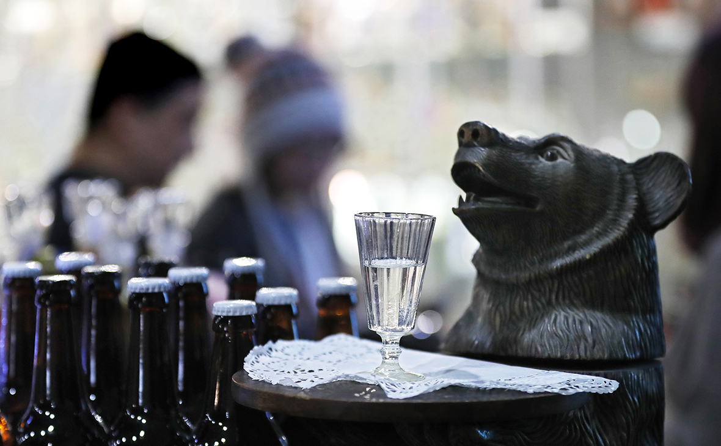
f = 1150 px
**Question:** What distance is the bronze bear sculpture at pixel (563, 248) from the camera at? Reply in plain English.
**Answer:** Its depth is about 80.3 cm.

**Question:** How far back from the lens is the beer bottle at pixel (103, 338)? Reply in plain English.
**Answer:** Looks like 84.0 cm.

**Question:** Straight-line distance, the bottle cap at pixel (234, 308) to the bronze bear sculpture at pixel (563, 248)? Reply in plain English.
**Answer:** Roughly 23.2 cm in a straight line.

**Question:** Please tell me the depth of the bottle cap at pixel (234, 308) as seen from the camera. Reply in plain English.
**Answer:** Close to 76.4 cm.

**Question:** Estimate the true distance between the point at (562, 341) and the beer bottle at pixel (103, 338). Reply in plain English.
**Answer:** About 33.0 cm, straight-line.

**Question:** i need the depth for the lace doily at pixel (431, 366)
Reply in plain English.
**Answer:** That's 77.9 cm.

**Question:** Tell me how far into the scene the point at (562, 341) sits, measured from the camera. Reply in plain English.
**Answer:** Roughly 78.0 cm.

